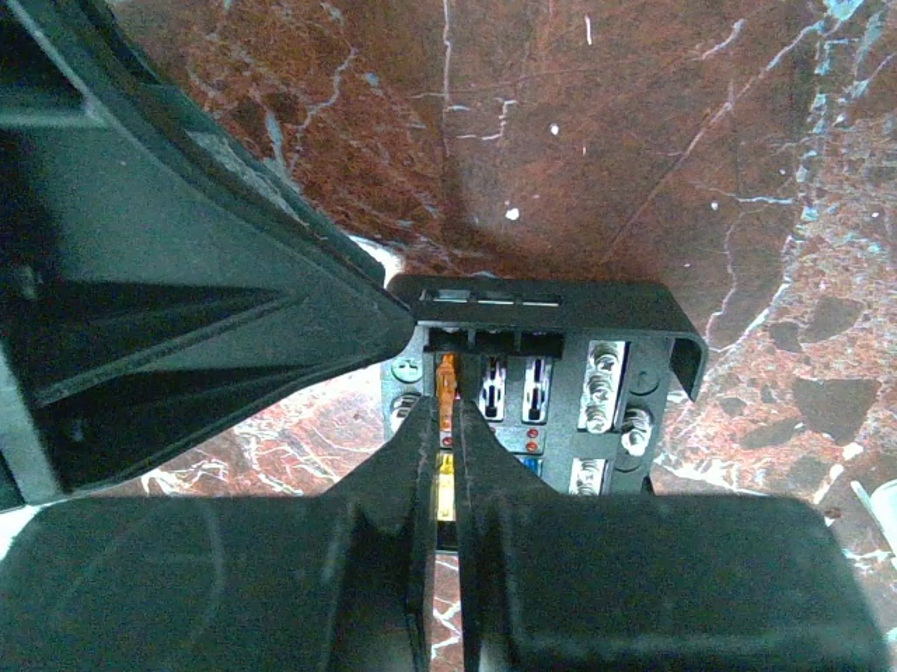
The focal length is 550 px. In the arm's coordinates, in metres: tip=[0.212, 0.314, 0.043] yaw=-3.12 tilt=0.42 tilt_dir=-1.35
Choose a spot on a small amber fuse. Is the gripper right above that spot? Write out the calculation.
Small amber fuse: at (446, 378)
Spot straight below the gripper: (434, 390)
Offset right in the picture ~ 0.003 m
Offset up in the picture ~ 0.006 m
Picture right, in the arm's axes = (cos(yaw), sin(yaw)) = (cos(-3.12), sin(-3.12)) = (-1.000, -0.022)
Picture up, in the arm's axes = (-sin(yaw), cos(yaw)) = (0.022, -1.000)
Move = offset right * picture right + offset up * picture up = 0.003 * (-1.000, -0.022) + 0.006 * (0.022, -1.000) = (-0.003, -0.006) m
Target = tip + move = (0.212, 0.314) + (-0.003, -0.006) = (0.209, 0.308) m
Length of the move = sqrt((-0.003)**2 + (-0.006)**2) = 0.007 m
Lined up (within 0.02 m)? 0.007 < 0.02, so yes
